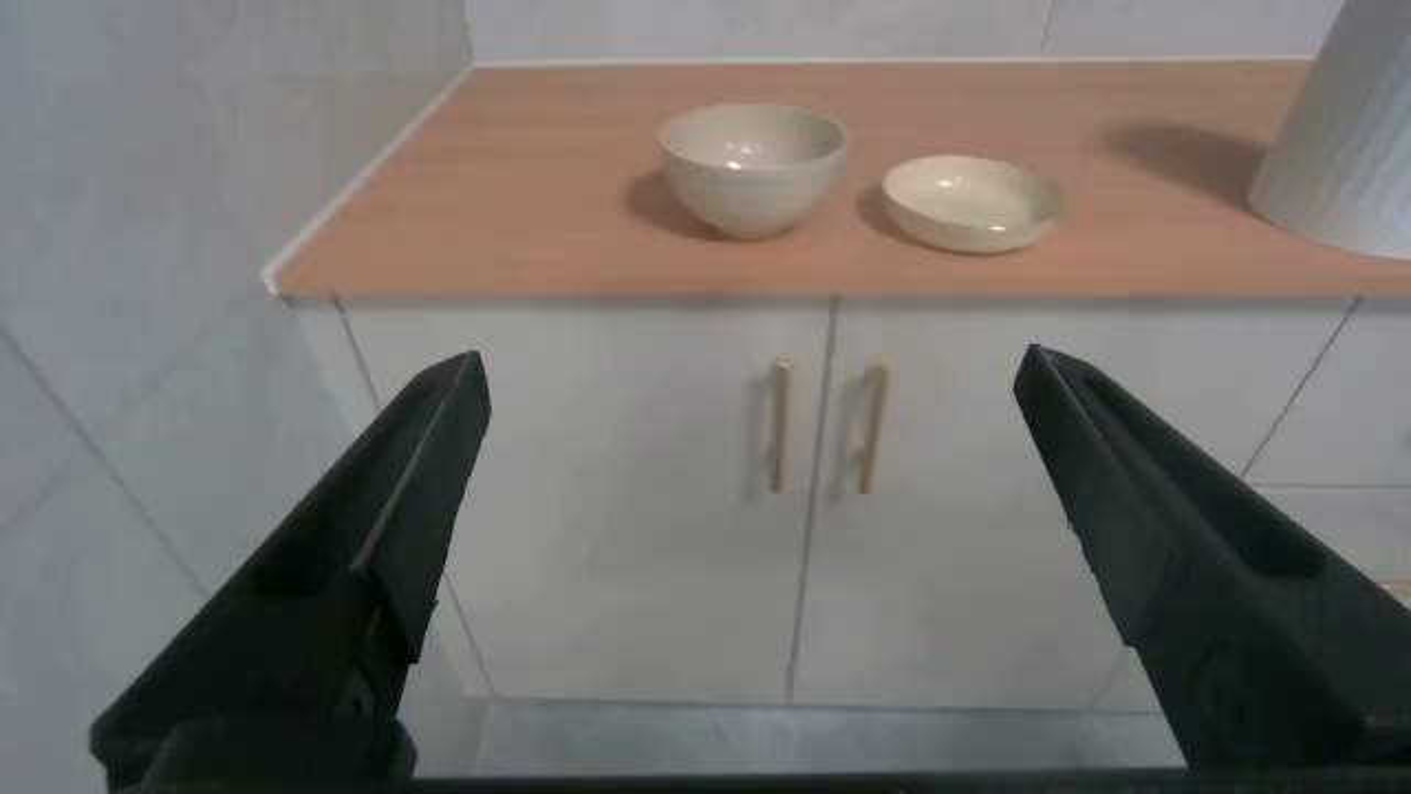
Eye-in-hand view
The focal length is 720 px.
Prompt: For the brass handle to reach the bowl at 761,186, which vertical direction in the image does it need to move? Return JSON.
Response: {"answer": "up"}

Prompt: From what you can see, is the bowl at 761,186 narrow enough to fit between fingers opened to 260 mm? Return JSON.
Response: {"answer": true}

